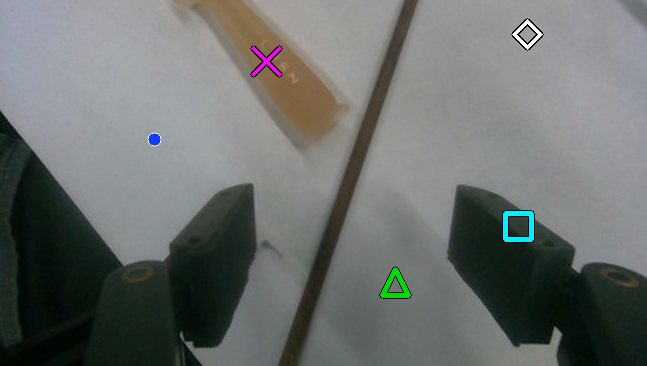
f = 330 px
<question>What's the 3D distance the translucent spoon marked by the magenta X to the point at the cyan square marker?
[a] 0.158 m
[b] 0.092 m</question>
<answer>b</answer>
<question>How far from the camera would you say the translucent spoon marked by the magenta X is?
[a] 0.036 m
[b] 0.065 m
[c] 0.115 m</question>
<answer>c</answer>
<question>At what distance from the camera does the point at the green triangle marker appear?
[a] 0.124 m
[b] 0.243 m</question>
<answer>a</answer>
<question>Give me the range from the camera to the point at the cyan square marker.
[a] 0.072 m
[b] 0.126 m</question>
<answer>a</answer>
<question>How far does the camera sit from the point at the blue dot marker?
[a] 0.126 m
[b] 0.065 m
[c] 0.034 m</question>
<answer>a</answer>
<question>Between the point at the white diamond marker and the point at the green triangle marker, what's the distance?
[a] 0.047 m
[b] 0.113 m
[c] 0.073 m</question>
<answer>b</answer>
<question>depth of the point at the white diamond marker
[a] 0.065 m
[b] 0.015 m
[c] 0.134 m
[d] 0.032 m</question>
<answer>c</answer>
